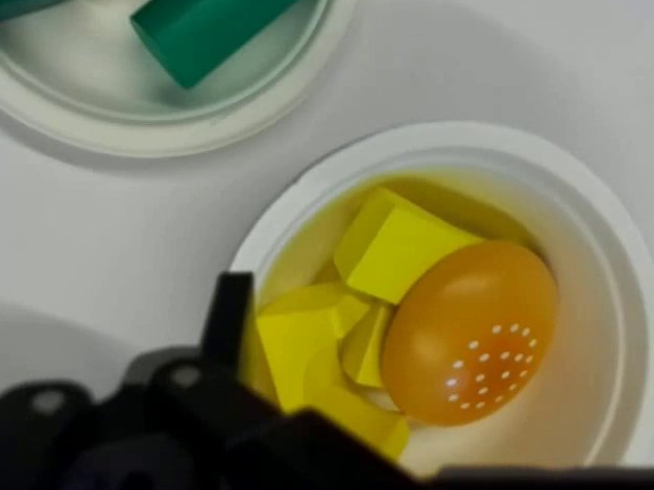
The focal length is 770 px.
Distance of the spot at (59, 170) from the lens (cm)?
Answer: 26.0 cm or so.
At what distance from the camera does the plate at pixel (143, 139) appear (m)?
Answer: The depth is 0.257 m.
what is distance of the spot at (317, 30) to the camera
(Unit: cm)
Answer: Around 26.7 cm.
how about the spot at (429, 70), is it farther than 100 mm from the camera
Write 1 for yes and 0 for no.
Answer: 1
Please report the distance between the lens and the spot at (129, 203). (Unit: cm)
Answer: That's 26.7 cm.
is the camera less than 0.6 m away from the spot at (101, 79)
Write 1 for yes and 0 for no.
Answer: 1
